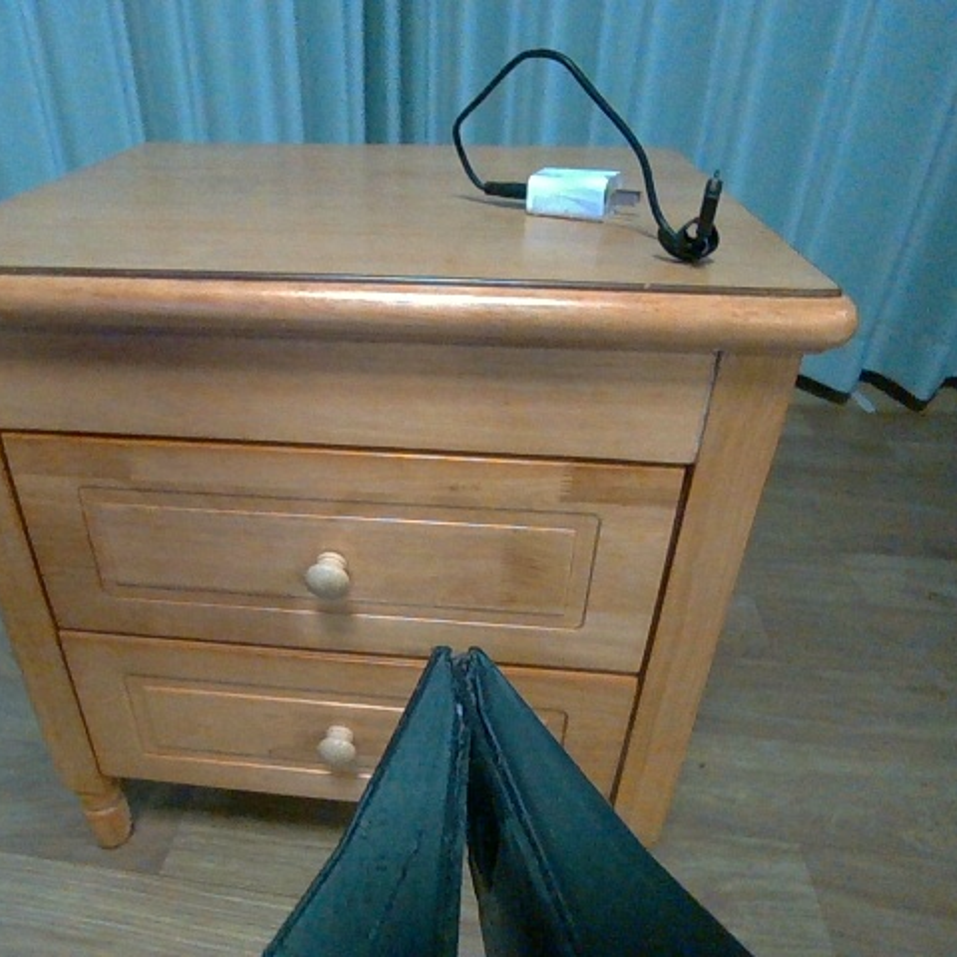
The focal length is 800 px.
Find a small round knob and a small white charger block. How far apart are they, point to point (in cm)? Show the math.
Small round knob: at (327, 575), depth ≈ 44.8 cm
Small white charger block: at (575, 192), depth ≈ 45.3 cm
Offset across the image ≈ 26.0 cm
Depth offset = 45.3 - 44.8 = 0.5 cm
Straight-line distance = √(offset across the image² + depth offset²) = √(26.0² + 0.5²) = 26.0 cm
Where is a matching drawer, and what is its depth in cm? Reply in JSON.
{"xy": [331, 748], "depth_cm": 53.4}
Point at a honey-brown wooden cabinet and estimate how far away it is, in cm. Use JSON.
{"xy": [335, 300], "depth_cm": 37.0}
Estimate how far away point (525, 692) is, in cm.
50.3
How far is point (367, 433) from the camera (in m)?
0.420
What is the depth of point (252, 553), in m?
0.472
